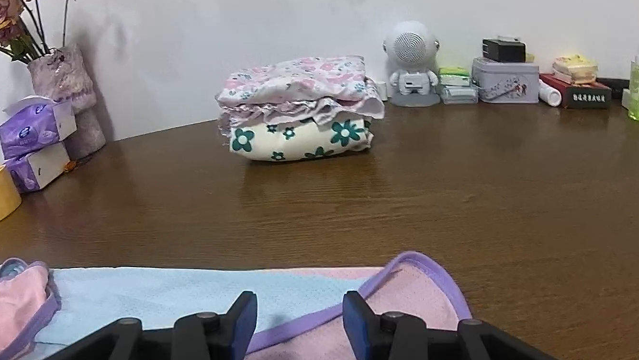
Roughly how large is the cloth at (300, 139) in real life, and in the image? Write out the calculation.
Real size ≈ 14.0 cm
Edge pixels: (229, 147), (370, 132)
Size in pixels = √((370 − 229)² + (147 − 132)²) = 142 px
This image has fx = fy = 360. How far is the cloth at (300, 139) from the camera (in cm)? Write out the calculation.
Distance from the camera = focal length × real size ÷ size in pixels = 360 × 14.0 ÷ 142 = 35.5 cm
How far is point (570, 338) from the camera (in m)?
0.149
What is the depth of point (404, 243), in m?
0.230
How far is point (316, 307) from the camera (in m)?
0.189
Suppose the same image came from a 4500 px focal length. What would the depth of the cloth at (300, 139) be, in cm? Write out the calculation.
Distance from the camera = focal length × real size ÷ size in pixels = 4500 × 14.0 ÷ 142 = 443.7 cm
